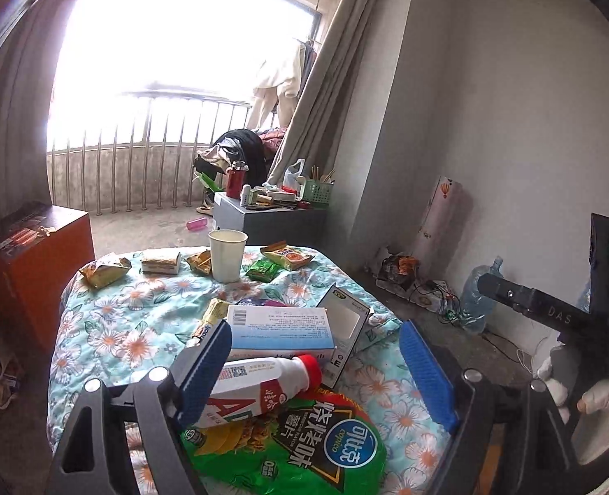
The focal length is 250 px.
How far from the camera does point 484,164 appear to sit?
1266 mm

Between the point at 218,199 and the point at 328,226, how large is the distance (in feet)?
2.263

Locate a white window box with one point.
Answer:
[347,332]

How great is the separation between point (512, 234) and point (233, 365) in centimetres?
168.0

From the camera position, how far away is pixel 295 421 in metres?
0.202

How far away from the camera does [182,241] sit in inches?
59.33

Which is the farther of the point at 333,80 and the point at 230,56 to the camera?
the point at 230,56

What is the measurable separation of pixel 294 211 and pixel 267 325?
996mm

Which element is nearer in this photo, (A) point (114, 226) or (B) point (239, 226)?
(B) point (239, 226)

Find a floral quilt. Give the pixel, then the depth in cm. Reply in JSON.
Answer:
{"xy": [119, 323], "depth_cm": 27.7}

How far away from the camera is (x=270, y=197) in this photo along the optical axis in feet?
4.138

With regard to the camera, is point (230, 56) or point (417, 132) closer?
point (417, 132)

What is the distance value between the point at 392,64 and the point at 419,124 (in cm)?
48.2

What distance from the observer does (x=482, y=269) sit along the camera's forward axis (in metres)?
1.223

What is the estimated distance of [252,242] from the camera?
1144 millimetres

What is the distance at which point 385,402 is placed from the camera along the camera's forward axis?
278 millimetres

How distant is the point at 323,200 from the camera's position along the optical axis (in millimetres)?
1416

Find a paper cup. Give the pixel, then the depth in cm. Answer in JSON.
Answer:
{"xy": [227, 255], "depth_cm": 41.3}

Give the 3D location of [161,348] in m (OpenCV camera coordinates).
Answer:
(-0.182, 0.125, 0.266)

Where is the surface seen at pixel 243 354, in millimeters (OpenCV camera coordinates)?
(-67, 115, 253)
